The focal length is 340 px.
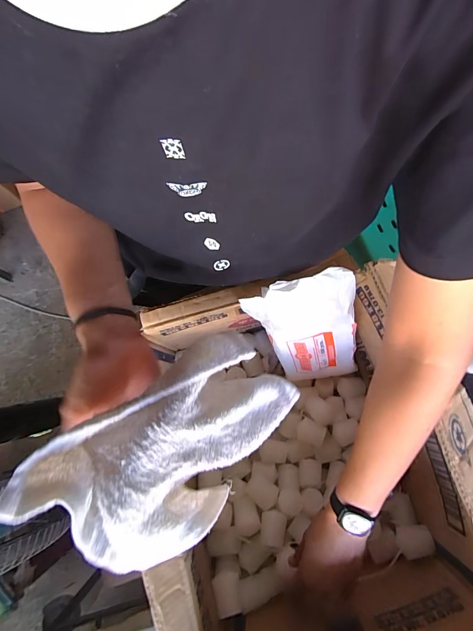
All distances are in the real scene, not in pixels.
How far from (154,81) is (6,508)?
267 mm

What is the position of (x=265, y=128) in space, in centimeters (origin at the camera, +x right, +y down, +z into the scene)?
(1.7, -10.9, 19.1)

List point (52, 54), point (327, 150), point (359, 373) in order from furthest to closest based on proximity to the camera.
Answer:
point (359, 373) > point (327, 150) > point (52, 54)

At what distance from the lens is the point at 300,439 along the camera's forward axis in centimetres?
58.5

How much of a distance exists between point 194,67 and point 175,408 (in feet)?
0.732

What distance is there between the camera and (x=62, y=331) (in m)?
1.604

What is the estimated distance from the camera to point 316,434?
0.574m

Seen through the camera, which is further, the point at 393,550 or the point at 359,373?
the point at 359,373

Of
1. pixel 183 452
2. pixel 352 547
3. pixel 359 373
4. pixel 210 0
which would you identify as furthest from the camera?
pixel 359 373

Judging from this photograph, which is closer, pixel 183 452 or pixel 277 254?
pixel 183 452

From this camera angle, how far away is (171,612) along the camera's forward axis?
364 mm

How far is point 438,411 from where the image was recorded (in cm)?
28.8

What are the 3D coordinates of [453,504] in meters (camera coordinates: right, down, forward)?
(0.270, 0.233, 0.415)

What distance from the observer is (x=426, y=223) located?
206 mm

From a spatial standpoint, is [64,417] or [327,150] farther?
[64,417]

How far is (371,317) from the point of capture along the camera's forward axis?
48.3 cm

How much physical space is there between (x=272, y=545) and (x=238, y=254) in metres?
0.438

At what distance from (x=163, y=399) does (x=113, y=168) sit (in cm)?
17.5

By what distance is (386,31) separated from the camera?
142 millimetres

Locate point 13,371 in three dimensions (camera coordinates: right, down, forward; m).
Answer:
(-1.005, 0.248, 1.560)

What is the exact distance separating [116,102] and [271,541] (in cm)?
57.2

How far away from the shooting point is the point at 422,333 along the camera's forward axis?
25.7 centimetres

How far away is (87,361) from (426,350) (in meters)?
0.284
